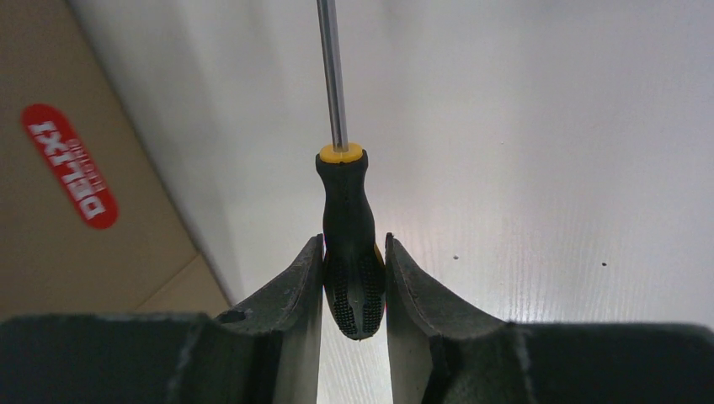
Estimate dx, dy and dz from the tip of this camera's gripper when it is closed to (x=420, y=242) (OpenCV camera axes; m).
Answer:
(0.044, 0.012, 0.106)

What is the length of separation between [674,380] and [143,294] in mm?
277

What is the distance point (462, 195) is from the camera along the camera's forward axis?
233mm

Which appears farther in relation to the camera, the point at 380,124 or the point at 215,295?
the point at 215,295

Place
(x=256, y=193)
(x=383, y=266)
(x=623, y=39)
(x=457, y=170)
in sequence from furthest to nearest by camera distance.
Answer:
(x=256, y=193) → (x=457, y=170) → (x=623, y=39) → (x=383, y=266)

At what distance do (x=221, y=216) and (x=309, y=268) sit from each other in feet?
0.673

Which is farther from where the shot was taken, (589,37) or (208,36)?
(208,36)

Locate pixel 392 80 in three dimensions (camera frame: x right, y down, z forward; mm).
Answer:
(19, -71, 212)

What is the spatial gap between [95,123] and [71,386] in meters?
0.257

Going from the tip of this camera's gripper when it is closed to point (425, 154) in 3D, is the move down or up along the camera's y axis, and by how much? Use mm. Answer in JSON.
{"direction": "up", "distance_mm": 47}

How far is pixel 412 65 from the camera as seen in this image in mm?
206

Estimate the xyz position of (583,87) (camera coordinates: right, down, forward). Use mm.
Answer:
(119, -61, 191)

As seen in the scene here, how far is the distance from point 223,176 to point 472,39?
0.192 metres

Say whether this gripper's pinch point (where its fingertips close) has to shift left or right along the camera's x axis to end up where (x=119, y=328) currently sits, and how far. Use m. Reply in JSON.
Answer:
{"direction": "left", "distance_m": 0.021}

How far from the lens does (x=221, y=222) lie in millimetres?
290

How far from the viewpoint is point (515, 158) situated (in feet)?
0.706

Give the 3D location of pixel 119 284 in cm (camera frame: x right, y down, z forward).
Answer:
(-15.2, 5.2, 22.7)

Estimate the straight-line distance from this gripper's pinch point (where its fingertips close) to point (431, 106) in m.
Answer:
0.107

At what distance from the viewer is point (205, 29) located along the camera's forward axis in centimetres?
22.5

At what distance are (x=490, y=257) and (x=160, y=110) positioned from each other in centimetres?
25.5

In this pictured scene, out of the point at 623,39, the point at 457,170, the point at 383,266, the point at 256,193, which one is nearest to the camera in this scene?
the point at 383,266

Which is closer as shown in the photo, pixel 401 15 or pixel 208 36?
pixel 401 15

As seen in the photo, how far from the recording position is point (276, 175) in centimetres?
25.9

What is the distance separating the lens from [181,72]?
24.2cm

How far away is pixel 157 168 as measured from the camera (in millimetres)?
279

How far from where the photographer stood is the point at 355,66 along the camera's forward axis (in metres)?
0.214

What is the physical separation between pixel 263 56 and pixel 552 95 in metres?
0.171
